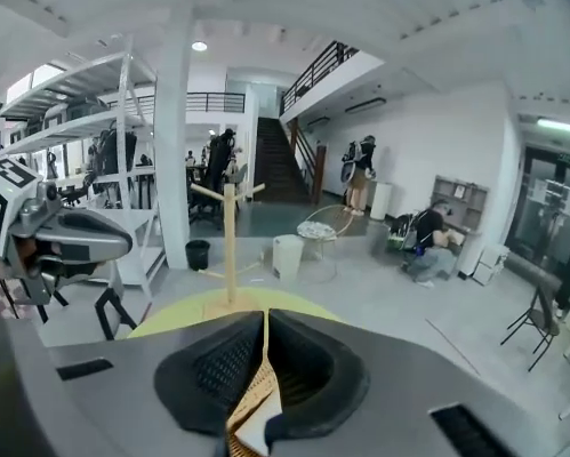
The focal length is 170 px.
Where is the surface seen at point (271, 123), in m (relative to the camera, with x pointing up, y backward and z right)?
(3.830, -5.701, -0.449)

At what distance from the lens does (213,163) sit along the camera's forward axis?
1.831 m

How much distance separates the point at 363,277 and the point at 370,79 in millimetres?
2961

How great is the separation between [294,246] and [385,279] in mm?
1243

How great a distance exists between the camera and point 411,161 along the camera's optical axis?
270.7 centimetres

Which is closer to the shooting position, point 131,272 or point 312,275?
point 131,272

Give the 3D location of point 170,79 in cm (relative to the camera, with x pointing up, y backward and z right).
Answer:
(126.9, -98.2, -93.7)

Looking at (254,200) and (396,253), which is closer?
(396,253)

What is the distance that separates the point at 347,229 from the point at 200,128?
262.15 inches

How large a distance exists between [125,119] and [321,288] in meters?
2.164

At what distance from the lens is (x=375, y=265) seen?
7.149 ft

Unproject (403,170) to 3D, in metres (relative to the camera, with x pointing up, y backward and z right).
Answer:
(1.083, -2.906, 2.296)

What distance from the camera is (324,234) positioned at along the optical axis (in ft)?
5.690

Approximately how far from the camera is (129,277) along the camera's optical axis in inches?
45.83

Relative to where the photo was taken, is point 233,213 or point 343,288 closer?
point 233,213

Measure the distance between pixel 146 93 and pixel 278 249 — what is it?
752.9 cm

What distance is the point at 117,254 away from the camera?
142mm

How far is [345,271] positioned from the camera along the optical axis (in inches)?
78.88

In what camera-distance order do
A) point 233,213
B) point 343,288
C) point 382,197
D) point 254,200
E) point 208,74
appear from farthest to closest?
point 208,74 > point 254,200 > point 382,197 > point 343,288 > point 233,213

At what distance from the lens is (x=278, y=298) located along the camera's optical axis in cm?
53.1

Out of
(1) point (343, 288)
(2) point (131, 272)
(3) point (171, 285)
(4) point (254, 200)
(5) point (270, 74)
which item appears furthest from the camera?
(5) point (270, 74)

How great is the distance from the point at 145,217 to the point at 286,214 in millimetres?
2087

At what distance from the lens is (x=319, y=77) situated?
354.2 centimetres
